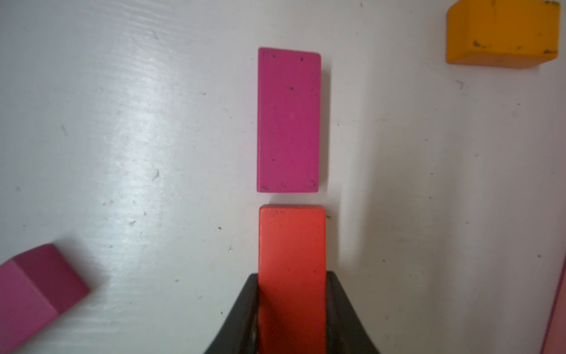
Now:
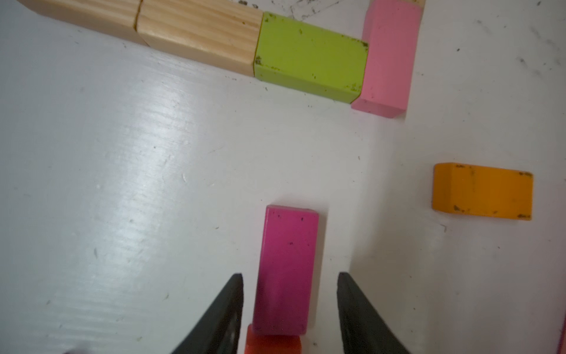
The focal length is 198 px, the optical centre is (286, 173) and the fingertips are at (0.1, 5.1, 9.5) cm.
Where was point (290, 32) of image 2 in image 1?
out of view
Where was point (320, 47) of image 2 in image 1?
out of view
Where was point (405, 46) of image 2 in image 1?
out of view
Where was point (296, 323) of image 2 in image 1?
[306, 179]
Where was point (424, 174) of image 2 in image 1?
[436, 21]
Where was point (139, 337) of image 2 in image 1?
[132, 221]
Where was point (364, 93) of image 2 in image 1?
out of view
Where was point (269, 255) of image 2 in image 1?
[267, 102]
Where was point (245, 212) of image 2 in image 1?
[235, 71]
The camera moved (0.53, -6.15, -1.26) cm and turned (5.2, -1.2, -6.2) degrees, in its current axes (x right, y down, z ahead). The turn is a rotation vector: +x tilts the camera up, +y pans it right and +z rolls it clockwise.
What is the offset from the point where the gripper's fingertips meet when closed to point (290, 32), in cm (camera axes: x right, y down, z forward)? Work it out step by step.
Same point in image 1: out of view, so can't triangulate
Depth ≈ 10.9 cm
Right of the camera ≈ 0.2 cm
Down from the camera ≈ -7.3 cm
From the fingertips = (right, down, depth) - fingertips = (0.2, -7.3, 10.9) - (0.1, 5.1, 9.5) = (0.1, -12.4, 1.4) cm
Is that point where the fingertips would close? no
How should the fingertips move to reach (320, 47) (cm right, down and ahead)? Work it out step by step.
Same point in image 1: out of view, so can't triangulate
Depth ≈ 11.1 cm
Right of the camera ≈ 1.9 cm
Down from the camera ≈ -6.6 cm
From the fingertips = (right, down, depth) - fingertips = (1.9, -6.6, 11.1) - (0.1, 5.1, 9.5) = (1.8, -11.7, 1.6) cm
Is that point where the fingertips would close? no
